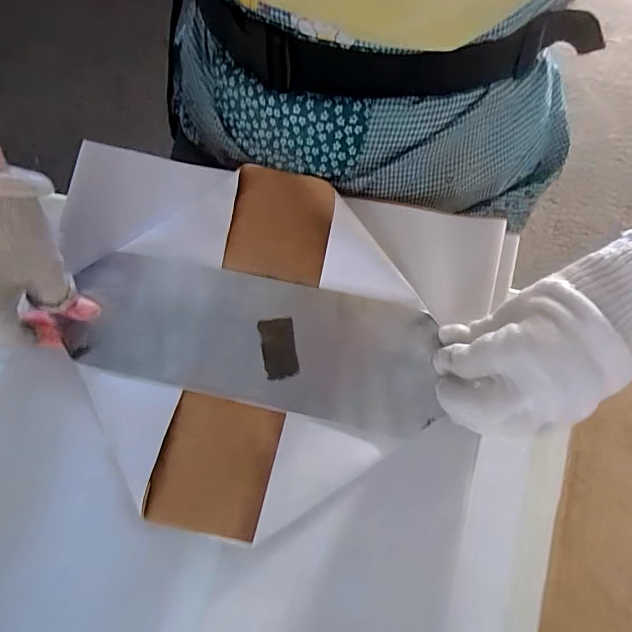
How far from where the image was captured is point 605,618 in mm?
280

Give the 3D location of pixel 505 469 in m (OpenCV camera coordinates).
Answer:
(0.133, 0.108, 0.299)

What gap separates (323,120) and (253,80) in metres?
0.058

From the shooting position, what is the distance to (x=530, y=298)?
25.9cm

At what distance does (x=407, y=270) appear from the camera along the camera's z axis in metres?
0.328

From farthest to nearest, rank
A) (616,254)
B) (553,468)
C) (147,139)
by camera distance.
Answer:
1. (147,139)
2. (553,468)
3. (616,254)

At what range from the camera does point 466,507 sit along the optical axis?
11.60 inches

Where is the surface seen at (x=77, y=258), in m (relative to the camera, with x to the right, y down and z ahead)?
(-0.187, -0.045, 0.333)

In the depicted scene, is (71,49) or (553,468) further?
(71,49)

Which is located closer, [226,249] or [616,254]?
[616,254]

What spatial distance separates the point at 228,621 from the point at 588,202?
1092 millimetres

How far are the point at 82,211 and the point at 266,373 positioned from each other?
196 mm

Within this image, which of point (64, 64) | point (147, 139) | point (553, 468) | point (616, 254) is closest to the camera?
point (616, 254)

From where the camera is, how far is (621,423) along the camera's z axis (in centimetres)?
30.3

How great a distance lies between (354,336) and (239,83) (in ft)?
0.663

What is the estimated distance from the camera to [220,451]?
301mm

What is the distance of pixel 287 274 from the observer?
0.331 m

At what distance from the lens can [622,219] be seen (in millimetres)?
972

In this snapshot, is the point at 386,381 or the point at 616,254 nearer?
the point at 616,254

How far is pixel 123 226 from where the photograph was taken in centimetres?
34.3

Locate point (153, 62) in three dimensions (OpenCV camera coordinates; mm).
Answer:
(-205, -321, 538)

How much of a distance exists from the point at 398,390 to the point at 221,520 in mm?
151

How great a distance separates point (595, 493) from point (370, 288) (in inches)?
8.41
